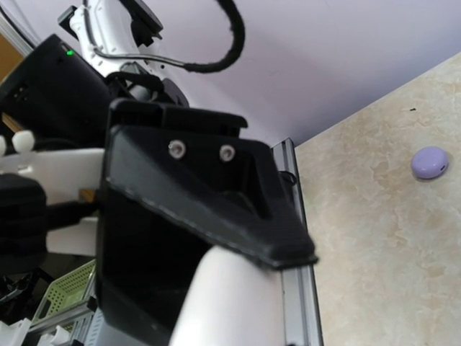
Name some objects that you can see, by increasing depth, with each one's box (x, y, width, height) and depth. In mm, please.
- purple earbud case: [411, 146, 38, 33], 438 mm
- green plastic basket: [32, 260, 63, 63], 1189 mm

